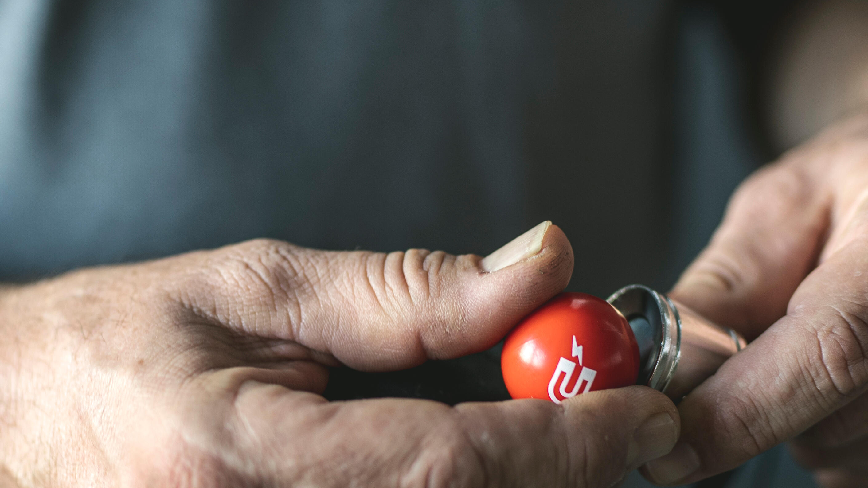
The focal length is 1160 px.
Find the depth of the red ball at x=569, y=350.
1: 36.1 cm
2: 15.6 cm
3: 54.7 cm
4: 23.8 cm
4
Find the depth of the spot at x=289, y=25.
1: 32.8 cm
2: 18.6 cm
1
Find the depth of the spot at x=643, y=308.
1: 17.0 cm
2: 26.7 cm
2
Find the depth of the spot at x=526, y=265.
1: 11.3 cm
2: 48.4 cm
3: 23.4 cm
3
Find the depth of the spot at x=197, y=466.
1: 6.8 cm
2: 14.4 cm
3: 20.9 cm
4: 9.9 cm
3
